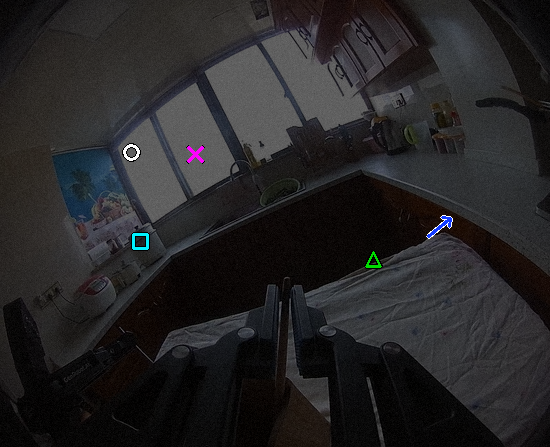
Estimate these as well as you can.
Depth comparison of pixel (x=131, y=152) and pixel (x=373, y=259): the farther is pixel (x=131, y=152).
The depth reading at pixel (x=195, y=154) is 1.87m.
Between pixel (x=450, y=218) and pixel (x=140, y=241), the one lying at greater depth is pixel (x=140, y=241).
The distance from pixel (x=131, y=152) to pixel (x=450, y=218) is 2.74m.
